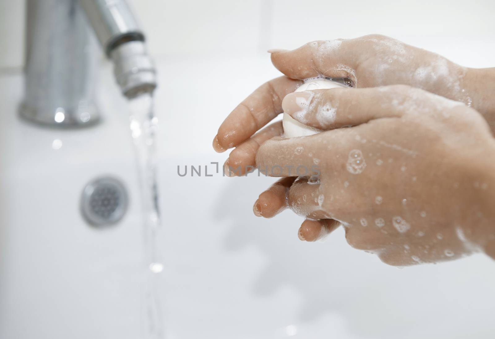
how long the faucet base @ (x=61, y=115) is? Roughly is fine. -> ~0.05 m
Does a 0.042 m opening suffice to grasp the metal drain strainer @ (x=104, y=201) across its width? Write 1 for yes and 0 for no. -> 1
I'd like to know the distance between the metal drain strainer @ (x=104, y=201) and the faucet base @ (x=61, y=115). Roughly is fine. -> ~0.06 m
